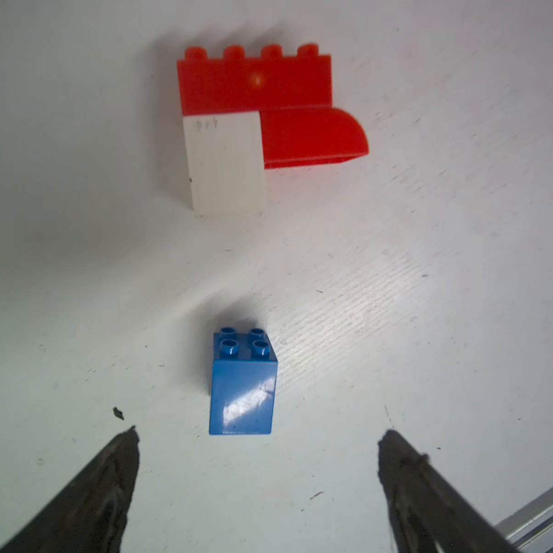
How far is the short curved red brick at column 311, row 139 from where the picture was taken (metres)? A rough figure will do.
~0.14 meters
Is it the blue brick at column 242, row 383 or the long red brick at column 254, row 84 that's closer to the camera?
The long red brick
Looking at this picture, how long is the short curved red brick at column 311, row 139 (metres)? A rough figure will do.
~0.05 meters
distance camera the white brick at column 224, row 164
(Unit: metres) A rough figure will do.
~0.13 meters
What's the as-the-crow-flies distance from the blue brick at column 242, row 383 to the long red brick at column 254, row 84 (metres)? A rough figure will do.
~0.12 meters
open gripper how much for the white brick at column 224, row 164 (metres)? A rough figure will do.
~0.03 meters
